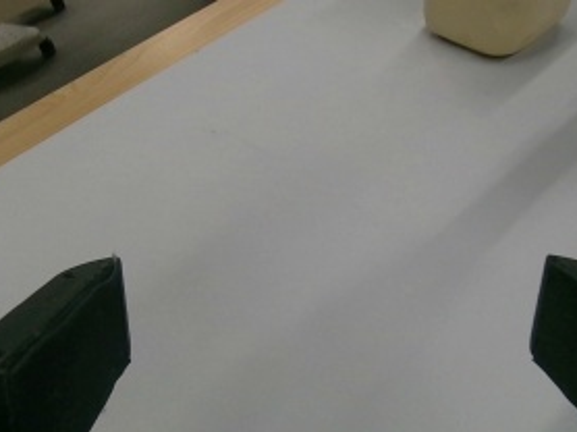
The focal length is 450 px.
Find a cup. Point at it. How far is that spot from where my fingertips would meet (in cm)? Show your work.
Where the fingertips would meet: at (319, 279), depth ~ 11.4 cm
Cup: at (495, 21), depth ~ 29.6 cm
Forward = object depth - fingertip depth = 29.6 - 11.4 = 18.2 cm
Right of the fingertips ~ 13.2 cm
Down from the fingertips ~ -15.8 cm
Total distance = sqrt(forward**2 + right**2 + down**2) = sqrt(18.2**2 + 13.2**2 + (-15.8)**2) = 27.5 cm
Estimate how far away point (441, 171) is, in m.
0.27
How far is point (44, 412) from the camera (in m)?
0.07
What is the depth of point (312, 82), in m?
0.34
